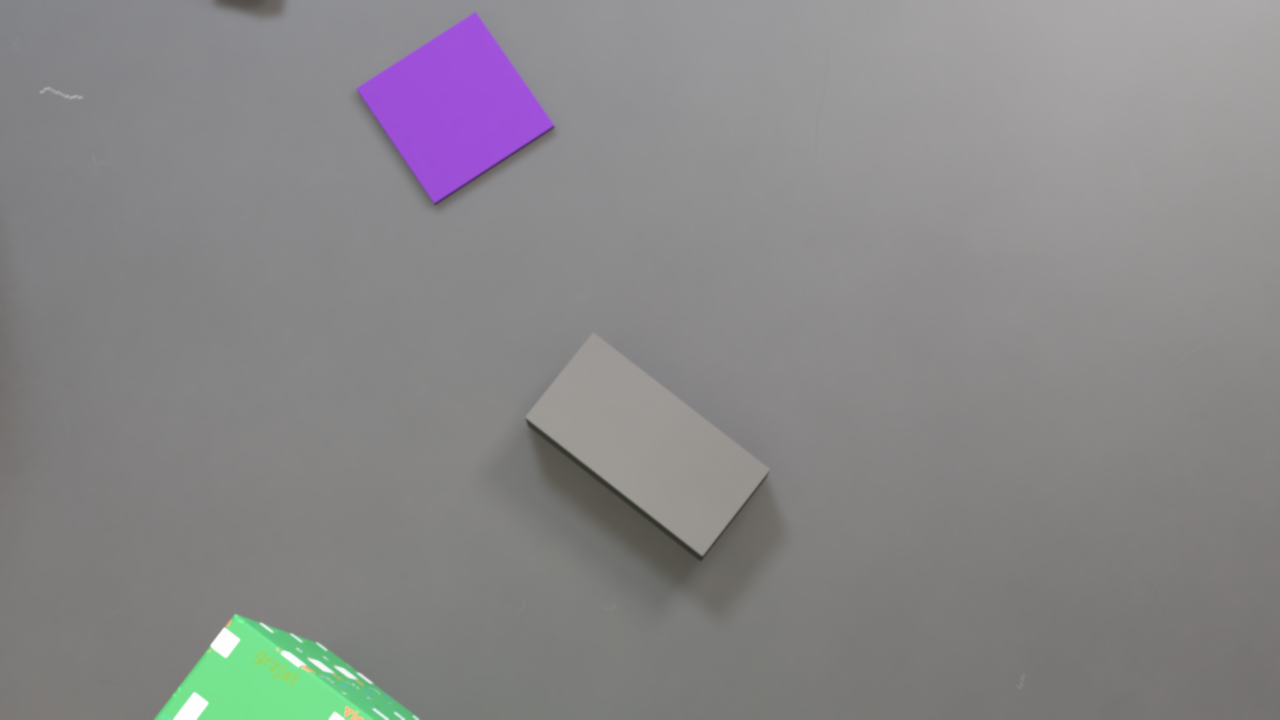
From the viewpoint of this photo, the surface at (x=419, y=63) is 75.1 cm away.
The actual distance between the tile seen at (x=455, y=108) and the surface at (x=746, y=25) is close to 10.3 cm.
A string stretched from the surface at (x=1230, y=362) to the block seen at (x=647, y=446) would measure 19.7 cm.
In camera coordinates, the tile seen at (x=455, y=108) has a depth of 74.9 cm.
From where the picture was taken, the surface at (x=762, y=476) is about 70.9 cm away.
